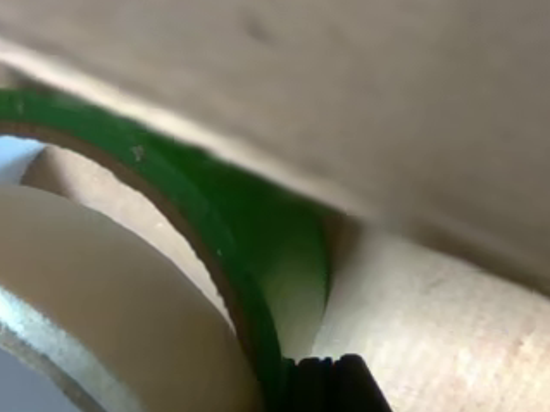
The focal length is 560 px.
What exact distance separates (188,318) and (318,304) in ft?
0.178

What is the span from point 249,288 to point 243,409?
1.8cm

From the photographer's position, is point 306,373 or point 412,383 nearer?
point 306,373

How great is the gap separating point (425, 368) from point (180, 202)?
81mm

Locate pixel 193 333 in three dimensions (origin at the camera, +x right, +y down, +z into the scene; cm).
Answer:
(-1.1, 1.8, 8.1)

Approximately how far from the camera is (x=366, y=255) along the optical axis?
13.3 centimetres

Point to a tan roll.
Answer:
(49, 281)

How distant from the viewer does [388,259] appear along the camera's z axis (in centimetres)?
13.2

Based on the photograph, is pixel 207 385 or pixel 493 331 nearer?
pixel 207 385

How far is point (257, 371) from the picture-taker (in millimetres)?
91

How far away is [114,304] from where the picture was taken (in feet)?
0.246

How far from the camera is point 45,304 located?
0.070m

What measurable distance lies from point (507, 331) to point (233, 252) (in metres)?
0.077

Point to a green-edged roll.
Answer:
(280, 237)

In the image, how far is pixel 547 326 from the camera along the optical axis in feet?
0.416

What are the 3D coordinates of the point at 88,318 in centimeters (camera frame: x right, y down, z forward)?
(-2.2, 1.4, 7.1)

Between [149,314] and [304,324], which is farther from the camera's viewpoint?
[304,324]

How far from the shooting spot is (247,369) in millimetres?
88

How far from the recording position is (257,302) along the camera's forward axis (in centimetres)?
9.2
